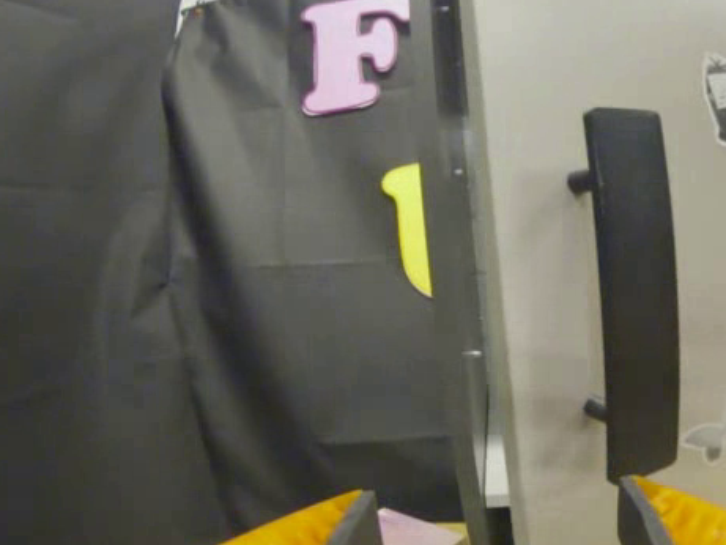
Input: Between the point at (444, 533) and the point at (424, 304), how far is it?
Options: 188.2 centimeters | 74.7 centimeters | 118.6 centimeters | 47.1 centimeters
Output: 47.1 centimeters
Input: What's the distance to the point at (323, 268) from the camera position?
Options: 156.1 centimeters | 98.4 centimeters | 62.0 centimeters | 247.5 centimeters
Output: 98.4 centimeters
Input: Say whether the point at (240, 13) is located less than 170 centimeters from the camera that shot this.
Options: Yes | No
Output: Yes
